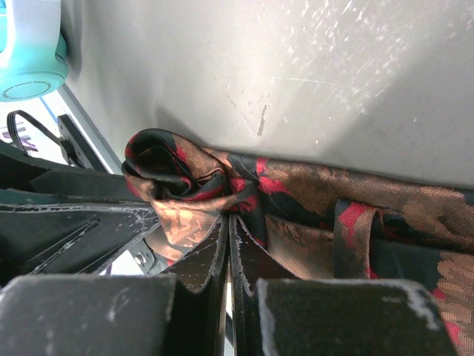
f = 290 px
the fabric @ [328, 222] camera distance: 109 millimeters
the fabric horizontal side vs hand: Right
